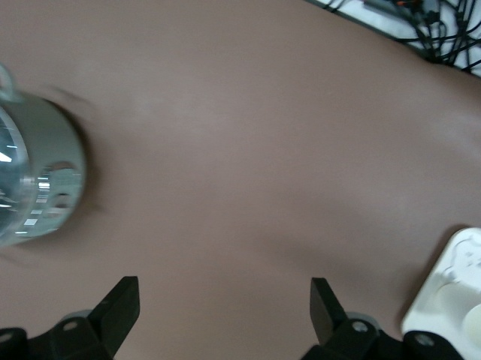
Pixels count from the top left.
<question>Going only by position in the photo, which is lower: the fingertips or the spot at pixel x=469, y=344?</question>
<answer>The spot at pixel x=469, y=344.</answer>
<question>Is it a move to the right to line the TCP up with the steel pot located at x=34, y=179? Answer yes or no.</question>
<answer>No.</answer>
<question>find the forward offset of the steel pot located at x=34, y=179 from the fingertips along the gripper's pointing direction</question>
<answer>Around 0.215 meters.</answer>
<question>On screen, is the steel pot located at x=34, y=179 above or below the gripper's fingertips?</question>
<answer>Above.</answer>
